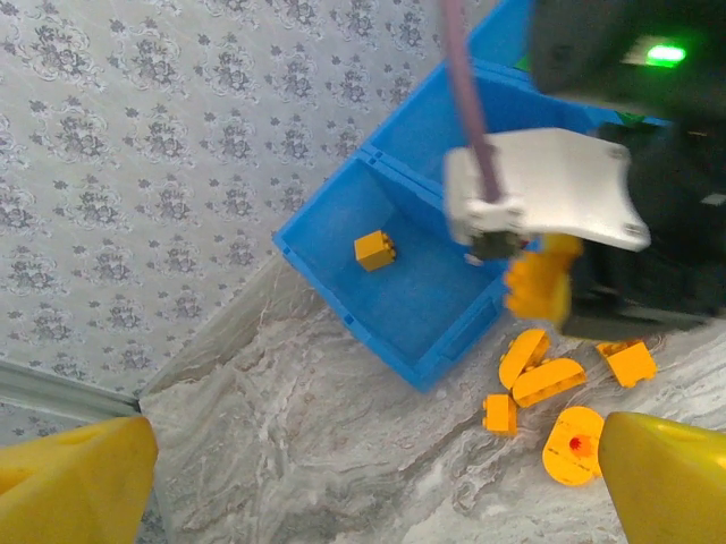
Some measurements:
Is the strip of image to the left of the orange-yellow studded plastic brick located at (539, 283) narrower than the strip to its right?
Answer:
No
Is it true that the orange-yellow studded plastic brick located at (539, 283) is anywhere but the left half of the image?
Answer:
Yes
